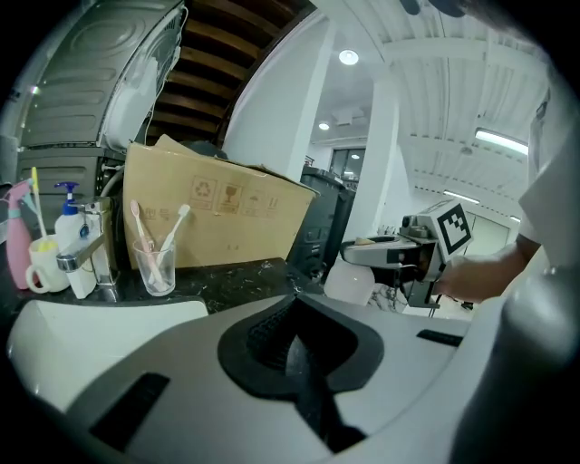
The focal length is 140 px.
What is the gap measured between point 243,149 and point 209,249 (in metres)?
1.131

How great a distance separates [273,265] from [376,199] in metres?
1.105

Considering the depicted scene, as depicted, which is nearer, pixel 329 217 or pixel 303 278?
pixel 303 278

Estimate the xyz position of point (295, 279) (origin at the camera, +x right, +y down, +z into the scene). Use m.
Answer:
(0.011, 0.146, 0.390)

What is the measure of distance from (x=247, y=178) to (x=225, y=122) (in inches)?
76.41

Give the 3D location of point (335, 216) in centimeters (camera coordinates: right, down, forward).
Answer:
(48.1, -15.7, 147.1)

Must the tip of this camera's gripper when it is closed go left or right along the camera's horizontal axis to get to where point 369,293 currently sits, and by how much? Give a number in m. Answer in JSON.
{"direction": "right", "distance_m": 0.112}

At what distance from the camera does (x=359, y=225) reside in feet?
3.955

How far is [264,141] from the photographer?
2.747 feet

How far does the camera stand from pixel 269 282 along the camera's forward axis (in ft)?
1.142

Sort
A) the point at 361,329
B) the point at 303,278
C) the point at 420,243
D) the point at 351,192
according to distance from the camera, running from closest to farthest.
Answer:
the point at 361,329 < the point at 420,243 < the point at 303,278 < the point at 351,192

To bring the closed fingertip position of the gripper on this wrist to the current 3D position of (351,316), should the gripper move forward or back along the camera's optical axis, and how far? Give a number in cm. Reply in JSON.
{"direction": "back", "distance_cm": 3.7}

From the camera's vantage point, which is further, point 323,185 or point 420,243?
point 323,185

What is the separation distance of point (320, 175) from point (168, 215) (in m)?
0.905

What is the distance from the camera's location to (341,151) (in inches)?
231.01

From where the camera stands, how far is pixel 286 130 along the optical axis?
2.188 feet

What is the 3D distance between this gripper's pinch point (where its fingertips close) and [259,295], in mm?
219

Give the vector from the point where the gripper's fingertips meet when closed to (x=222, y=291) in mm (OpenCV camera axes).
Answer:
(-163, 82, 159)

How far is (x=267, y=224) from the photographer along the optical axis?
406 millimetres

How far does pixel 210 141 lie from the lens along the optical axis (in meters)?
1.642

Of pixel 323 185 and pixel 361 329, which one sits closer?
pixel 361 329

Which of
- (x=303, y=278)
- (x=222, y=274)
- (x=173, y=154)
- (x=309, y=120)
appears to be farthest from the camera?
(x=309, y=120)

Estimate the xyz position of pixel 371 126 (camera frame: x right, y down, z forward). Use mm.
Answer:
(790, -1045, 1065)

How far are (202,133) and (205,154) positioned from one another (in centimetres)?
113.1

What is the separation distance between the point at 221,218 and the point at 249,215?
7.4 centimetres

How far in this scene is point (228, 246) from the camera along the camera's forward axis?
35.8cm

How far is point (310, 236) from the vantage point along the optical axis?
1068 millimetres
